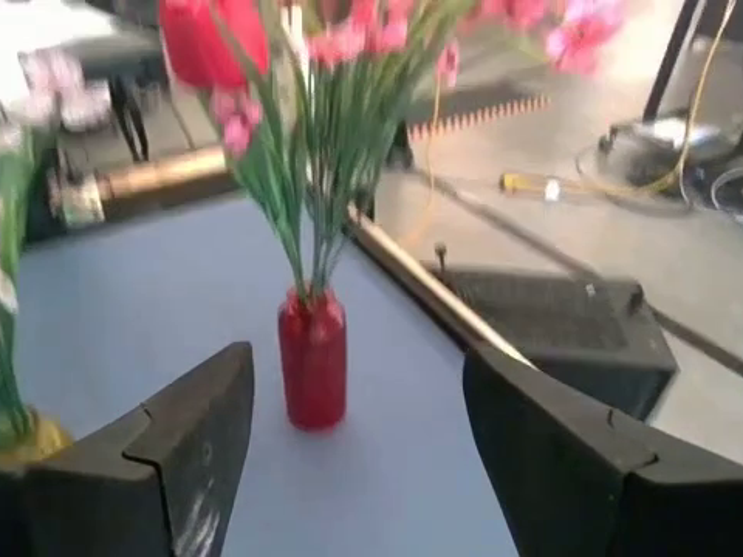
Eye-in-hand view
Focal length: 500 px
(1) In this photo, which edge of the red vase at (310, 325) faces toward the yellow vase at (48, 440): right or left?
[a] left
[b] right
Solution: [a]
(2) If a robot mixed up left and right and fetched what it thought was the right one of the yellow vase at (48, 440) and the red vase at (310, 325) in this image, which would it bring, the yellow vase at (48, 440) or the red vase at (310, 325)?
[a] the yellow vase
[b] the red vase
Solution: [a]
